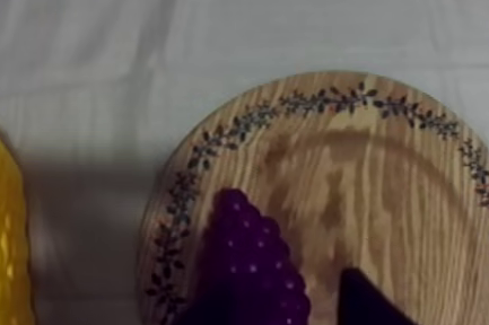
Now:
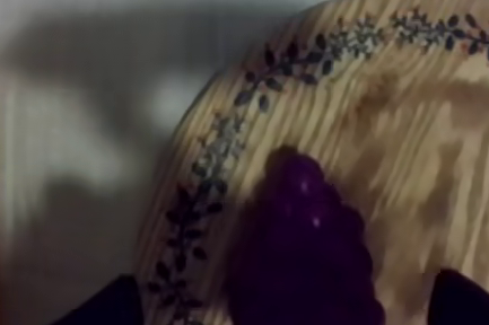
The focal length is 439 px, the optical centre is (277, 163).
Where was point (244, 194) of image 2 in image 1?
[202, 222]
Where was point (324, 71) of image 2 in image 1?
[241, 139]
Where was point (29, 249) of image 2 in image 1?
[58, 285]
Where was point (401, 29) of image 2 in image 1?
[287, 105]
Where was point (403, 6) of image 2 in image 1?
[286, 90]
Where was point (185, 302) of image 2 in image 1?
[173, 300]
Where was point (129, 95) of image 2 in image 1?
[122, 170]
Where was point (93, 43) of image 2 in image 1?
[94, 139]
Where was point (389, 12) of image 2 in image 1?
[277, 96]
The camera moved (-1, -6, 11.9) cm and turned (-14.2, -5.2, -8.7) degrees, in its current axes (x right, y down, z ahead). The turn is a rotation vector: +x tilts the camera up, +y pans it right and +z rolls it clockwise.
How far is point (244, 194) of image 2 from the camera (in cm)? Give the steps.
Same point in image 1: (202, 222)
Lens distortion: small
Corrected for the turn = (202, 222) rotated by (14.2, 5.2, 8.7) degrees = (243, 104)
Shift in y = 104 - 194 = -90 px
Pixels from centre = 104 - 163 = -59 px
Depth = (focal length · move down - pixels from centre · move ahead) / shift = (439 · (-6) - (-59) · 11.9) / (-90) = (-2634 - (-702.1)) / (-90) = -1931.9 / (-90) = 21.5 cm
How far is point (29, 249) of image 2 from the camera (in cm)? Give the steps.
Same point in image 1: (58, 285)
Lens distortion: too large to triangulate
Depth ≈ 22.7 cm
